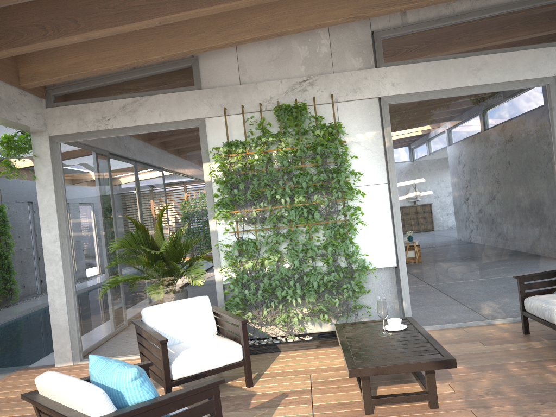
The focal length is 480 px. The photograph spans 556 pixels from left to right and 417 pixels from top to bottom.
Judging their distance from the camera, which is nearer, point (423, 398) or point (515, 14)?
point (423, 398)

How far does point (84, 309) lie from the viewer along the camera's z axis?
559 centimetres

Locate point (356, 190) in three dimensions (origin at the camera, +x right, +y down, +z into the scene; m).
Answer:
(0.86, -0.20, 5.27)

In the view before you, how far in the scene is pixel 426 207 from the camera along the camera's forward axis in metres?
5.41

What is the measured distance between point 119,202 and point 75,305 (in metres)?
1.31

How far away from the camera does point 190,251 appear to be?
553cm

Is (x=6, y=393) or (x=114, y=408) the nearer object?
(x=114, y=408)

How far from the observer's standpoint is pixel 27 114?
17.1 feet

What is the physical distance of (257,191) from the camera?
530cm

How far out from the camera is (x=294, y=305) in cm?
520

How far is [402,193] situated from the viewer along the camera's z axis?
5424mm

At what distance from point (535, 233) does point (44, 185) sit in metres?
5.59

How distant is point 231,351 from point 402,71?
3.51 m

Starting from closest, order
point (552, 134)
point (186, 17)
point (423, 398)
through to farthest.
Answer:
point (423, 398), point (186, 17), point (552, 134)

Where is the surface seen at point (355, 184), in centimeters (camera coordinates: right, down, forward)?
(86, -27, 532)

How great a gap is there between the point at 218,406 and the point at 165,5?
3230 millimetres

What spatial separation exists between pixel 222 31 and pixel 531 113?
138 inches

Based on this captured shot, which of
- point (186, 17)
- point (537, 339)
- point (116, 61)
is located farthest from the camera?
point (116, 61)

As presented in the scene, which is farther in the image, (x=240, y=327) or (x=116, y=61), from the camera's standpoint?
(x=116, y=61)

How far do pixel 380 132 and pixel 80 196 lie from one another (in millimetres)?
3520

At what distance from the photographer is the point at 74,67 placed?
5029 mm

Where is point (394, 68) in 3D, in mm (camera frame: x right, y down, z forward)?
(1300, -1566, 5373)

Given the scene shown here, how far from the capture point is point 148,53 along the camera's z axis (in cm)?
499
